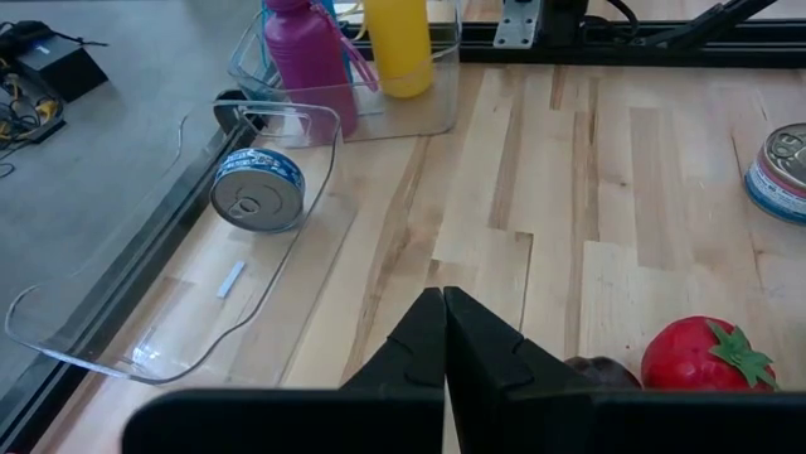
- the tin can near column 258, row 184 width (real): 0.084 metres
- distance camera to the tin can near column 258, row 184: 0.374 metres
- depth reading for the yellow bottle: 0.461 metres
